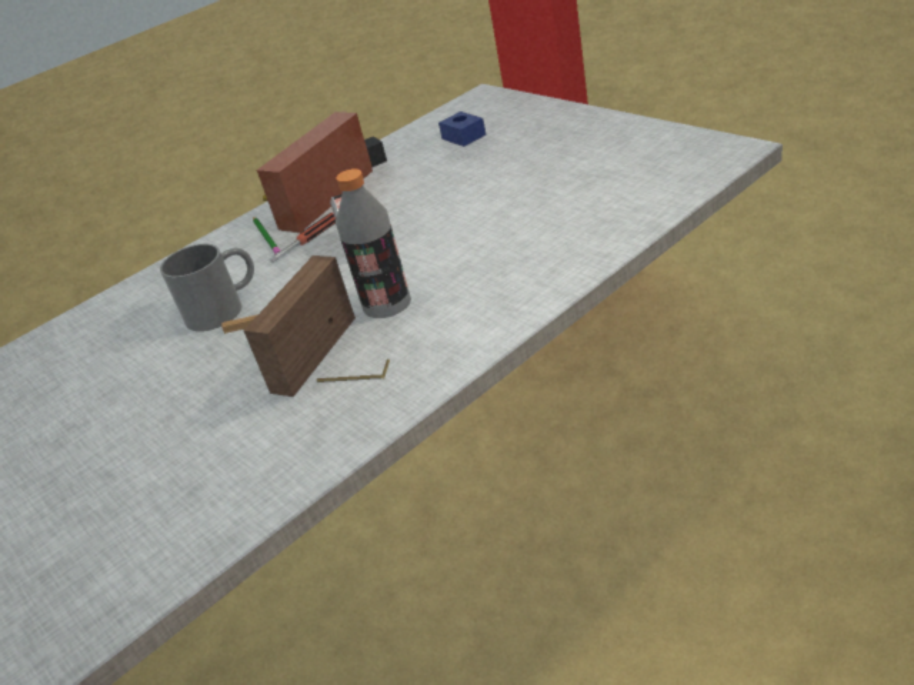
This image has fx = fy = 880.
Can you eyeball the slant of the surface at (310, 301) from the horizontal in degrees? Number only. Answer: 90
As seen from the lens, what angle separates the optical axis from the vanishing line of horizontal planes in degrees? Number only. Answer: 36
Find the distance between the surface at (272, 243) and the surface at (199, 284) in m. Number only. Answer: 0.21
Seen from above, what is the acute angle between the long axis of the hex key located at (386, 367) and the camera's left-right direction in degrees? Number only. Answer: 8
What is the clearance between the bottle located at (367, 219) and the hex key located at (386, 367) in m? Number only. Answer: 0.09
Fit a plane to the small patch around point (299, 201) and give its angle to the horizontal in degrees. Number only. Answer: 90
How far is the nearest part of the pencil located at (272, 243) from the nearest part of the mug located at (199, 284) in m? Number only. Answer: 0.09
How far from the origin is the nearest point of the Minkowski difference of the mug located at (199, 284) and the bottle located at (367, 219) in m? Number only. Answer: 0.17
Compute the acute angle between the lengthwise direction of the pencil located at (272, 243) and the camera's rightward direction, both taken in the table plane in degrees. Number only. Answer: 64
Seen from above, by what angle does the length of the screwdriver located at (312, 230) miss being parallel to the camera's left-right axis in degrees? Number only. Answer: 51
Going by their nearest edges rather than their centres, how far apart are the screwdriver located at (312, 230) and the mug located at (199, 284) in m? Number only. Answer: 0.06
